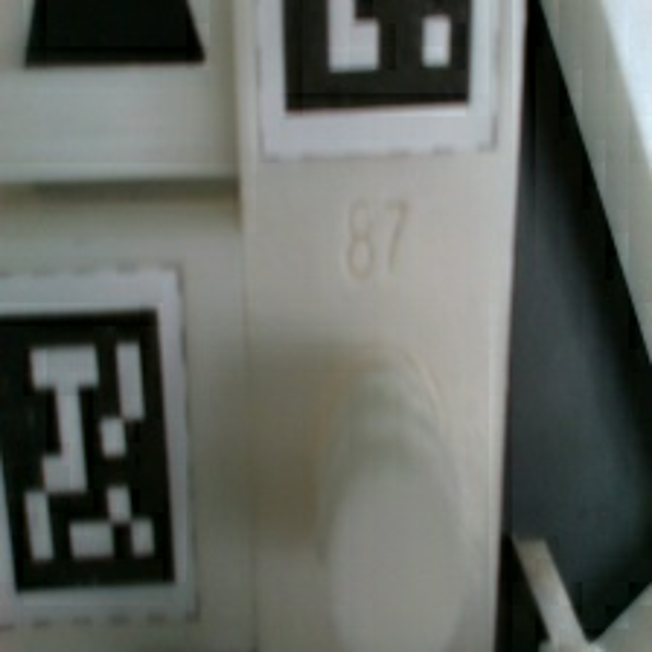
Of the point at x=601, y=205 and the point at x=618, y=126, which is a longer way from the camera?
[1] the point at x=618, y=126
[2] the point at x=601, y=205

2

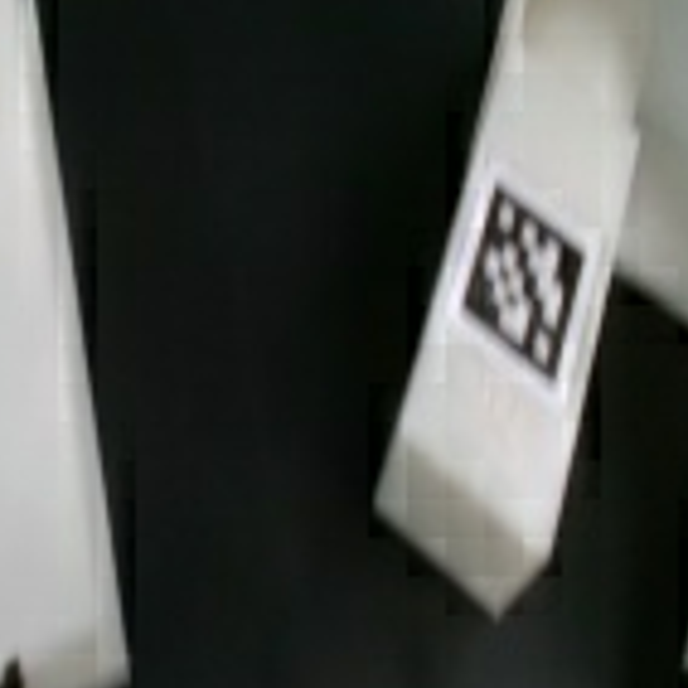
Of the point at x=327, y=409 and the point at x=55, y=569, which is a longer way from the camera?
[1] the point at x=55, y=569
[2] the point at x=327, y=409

2

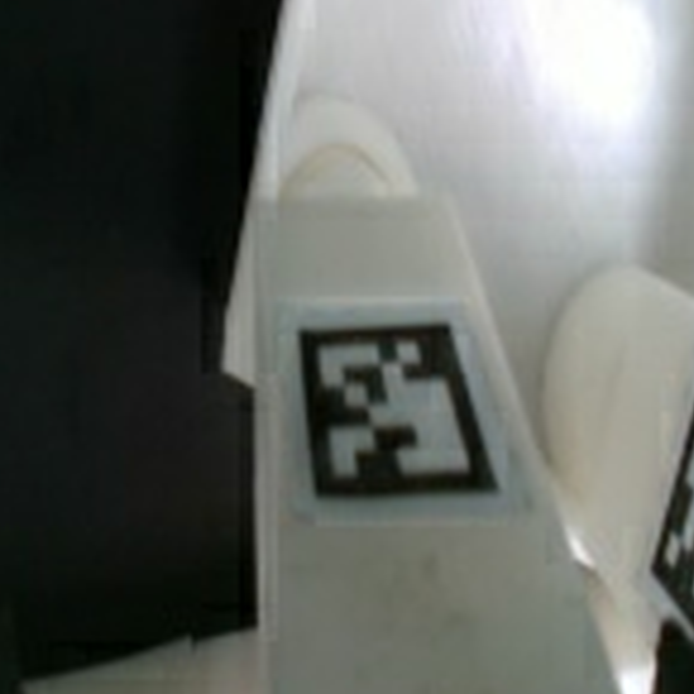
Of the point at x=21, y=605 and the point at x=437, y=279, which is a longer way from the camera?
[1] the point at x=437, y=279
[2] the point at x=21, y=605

2

